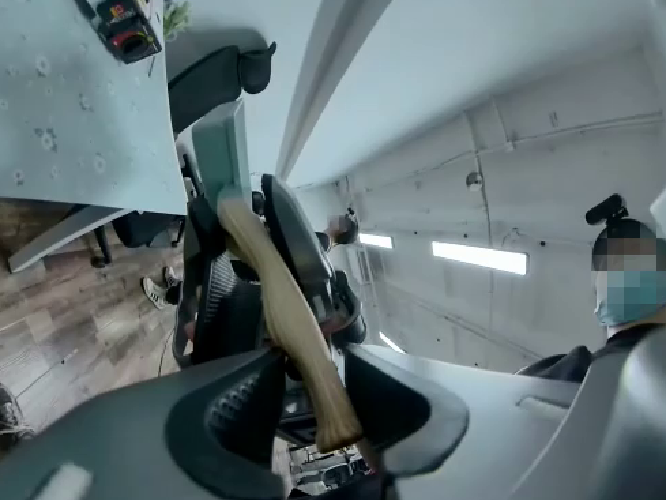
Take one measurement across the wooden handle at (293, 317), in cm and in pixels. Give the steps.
Real size: about 2.3 cm
Endpoints: (267, 329), (311, 310)
Size in pixels = sqrt((311 - 267)^2 + (329 - 310)^2) = 48 px
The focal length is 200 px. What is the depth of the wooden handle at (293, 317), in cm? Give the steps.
Depth = focal length * real size / size in pixels = 200 * 2.3 / 48 = 9.6 cm
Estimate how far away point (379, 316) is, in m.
5.01
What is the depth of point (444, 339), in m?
2.97
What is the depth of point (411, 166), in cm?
257.4
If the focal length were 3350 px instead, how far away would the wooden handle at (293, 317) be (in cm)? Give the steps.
Depth = focal length * real size / size in pixels = 3350 * 2.3 / 48 = 160.5 cm
